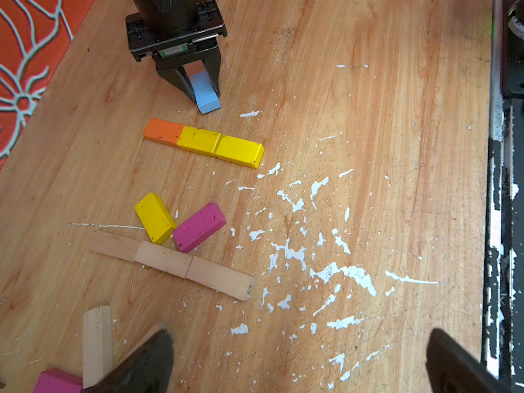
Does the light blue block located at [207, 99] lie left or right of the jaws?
Left.
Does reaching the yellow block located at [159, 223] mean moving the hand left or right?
Left.
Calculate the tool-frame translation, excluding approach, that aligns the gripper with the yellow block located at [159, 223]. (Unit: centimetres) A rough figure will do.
Left: 17 centimetres, then down: 8 centimetres.
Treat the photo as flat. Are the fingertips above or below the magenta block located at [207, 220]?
Below.
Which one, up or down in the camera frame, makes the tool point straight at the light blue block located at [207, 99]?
Up.
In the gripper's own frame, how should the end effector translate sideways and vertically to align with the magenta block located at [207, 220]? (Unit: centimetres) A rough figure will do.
Left: 11 centimetres, then down: 7 centimetres.
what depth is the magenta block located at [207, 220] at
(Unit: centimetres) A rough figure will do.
~31 centimetres.
